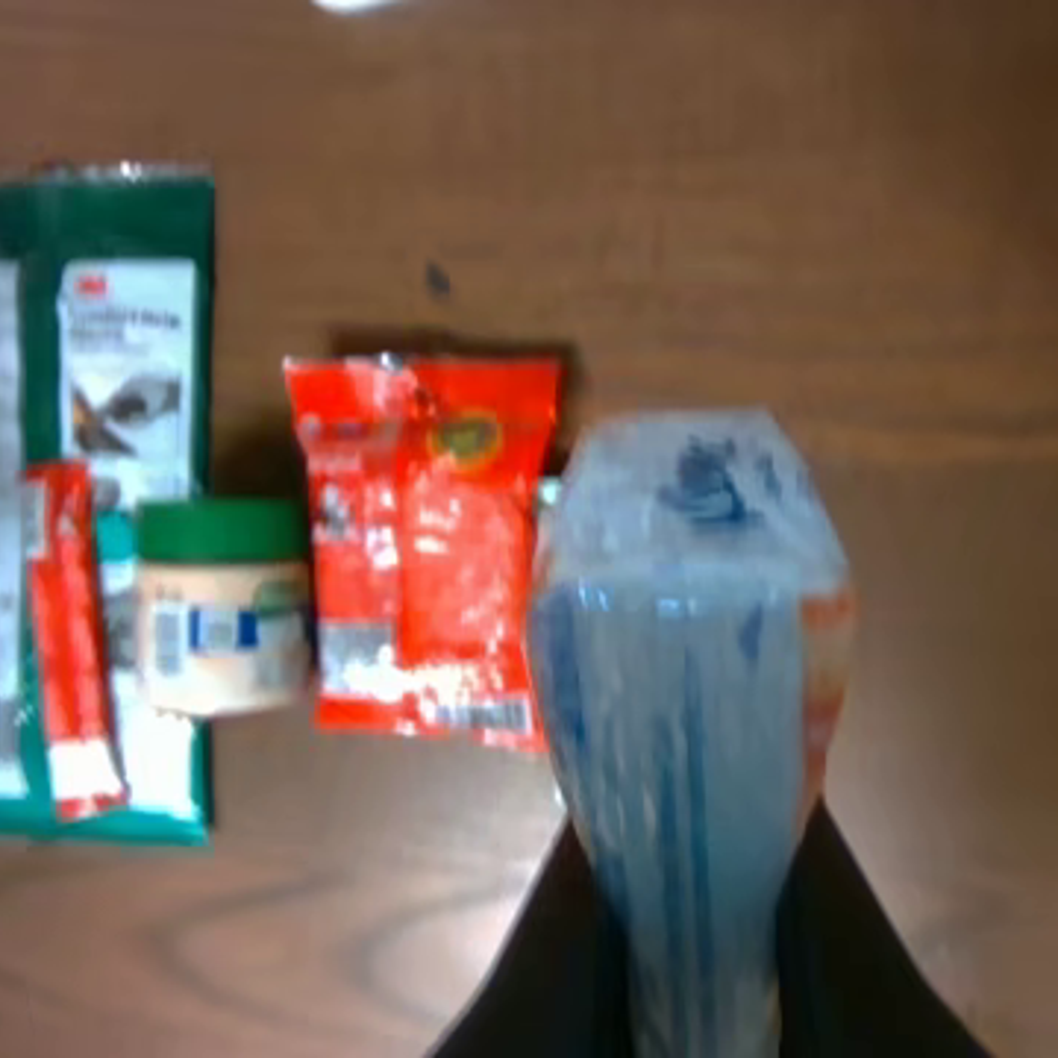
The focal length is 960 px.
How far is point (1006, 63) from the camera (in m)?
0.375
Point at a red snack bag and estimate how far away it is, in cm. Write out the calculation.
Position in the image: (60, 562)
Edge pixels: (50, 462), (91, 816)
Apparent size = √((91 − 50)² + (816 − 462)²) = 356 px
Physical size ≈ 15.7 cm
Distance = focal length × physical size ÷ apparent size = 960 × 15.7 ÷ 356 = 42.3 cm
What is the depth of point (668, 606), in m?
0.069
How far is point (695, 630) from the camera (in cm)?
6.9
